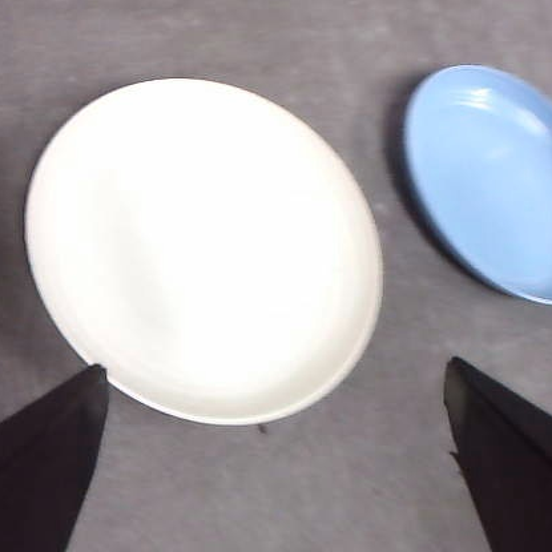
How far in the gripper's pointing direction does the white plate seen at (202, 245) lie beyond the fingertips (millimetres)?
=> 219
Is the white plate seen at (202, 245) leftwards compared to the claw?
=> yep
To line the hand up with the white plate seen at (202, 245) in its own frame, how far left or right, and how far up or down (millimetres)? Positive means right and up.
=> (-45, -58)
